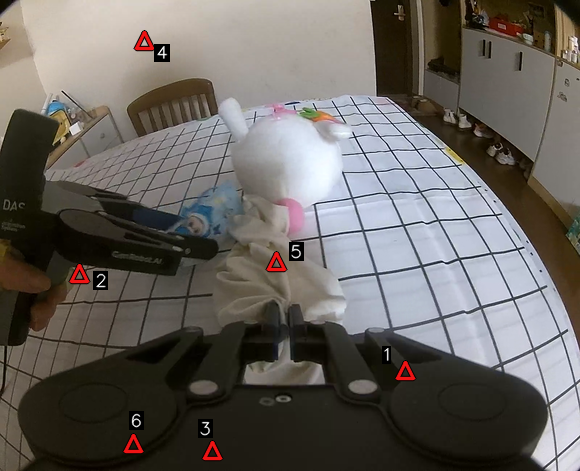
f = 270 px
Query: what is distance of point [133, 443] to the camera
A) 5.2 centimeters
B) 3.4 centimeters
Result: B) 3.4 centimeters
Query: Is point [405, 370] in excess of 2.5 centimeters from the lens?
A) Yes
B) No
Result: A) Yes
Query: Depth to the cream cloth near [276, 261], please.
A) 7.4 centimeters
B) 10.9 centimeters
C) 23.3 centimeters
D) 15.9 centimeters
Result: D) 15.9 centimeters
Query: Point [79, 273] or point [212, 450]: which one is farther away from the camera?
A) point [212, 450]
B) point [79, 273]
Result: B) point [79, 273]
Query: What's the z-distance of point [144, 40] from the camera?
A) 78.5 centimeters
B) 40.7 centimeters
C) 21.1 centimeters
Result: A) 78.5 centimeters
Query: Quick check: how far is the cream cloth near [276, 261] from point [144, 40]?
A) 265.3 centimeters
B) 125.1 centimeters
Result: B) 125.1 centimeters
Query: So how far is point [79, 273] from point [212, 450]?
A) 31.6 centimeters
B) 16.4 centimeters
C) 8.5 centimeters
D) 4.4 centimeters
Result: A) 31.6 centimeters
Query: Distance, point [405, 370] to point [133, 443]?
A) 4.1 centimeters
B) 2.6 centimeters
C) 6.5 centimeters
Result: C) 6.5 centimeters
